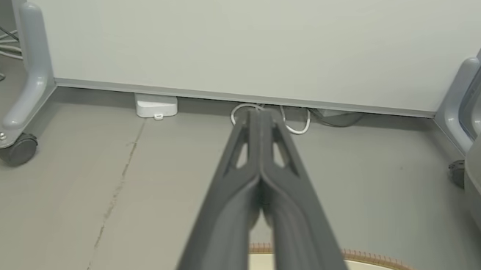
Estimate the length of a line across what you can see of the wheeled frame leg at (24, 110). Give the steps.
True size ≈ 27.7 cm
Endpoints: (12, 165), (44, 23)
Size in pixels = √((44 - 12)² + (165 - 23)²) = 146 px
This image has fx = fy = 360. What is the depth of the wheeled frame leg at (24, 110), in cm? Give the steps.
Depth = focal length × true size / size in pixels = 360 × 27.7 / 146 = 68.3 cm
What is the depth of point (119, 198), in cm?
63.7
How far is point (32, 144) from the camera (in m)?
0.669
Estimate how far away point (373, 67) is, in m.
0.817
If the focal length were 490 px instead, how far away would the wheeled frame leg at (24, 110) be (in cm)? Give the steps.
Depth = focal length × true size / size in pixels = 490 × 27.7 / 146 = 93.0 cm
